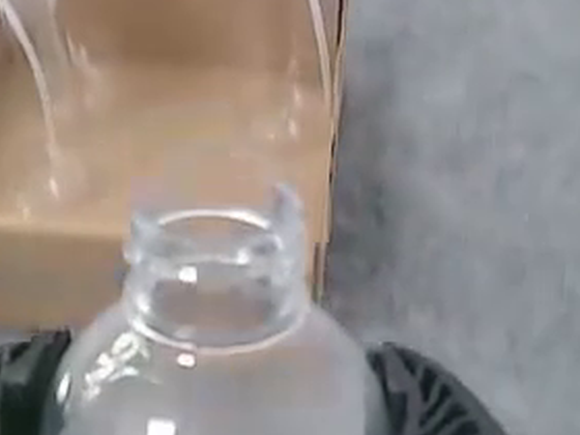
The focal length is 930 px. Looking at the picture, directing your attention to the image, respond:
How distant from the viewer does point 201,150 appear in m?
0.38

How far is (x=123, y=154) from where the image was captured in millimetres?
377

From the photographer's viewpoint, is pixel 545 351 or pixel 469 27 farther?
pixel 469 27

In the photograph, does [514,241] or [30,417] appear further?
[514,241]

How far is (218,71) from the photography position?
415 mm

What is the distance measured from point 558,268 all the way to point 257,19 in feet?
0.52

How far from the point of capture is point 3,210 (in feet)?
1.17

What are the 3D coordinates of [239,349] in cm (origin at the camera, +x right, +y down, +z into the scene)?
(-0.6, 1.6, 11.7)

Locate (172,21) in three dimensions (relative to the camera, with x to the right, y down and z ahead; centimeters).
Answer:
(-5.1, -8.5, 40.0)

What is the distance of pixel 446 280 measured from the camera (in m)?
0.33

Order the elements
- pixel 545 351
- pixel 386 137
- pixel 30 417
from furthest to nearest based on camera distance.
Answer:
pixel 386 137 → pixel 545 351 → pixel 30 417

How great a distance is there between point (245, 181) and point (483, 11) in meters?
0.16

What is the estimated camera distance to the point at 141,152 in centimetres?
37.9

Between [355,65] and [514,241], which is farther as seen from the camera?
[355,65]

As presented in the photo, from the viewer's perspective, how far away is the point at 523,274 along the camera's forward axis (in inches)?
13.24

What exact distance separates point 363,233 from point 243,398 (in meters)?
0.24

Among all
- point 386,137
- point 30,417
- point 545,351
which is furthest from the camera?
point 386,137

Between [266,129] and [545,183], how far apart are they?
0.11 meters

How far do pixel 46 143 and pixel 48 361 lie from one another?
272mm

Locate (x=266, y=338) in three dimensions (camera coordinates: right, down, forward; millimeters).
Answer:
(-3, 15, 118)

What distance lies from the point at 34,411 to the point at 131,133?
0.28 metres

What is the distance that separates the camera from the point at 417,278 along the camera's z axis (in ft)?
1.10

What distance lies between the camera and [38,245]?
28.1cm
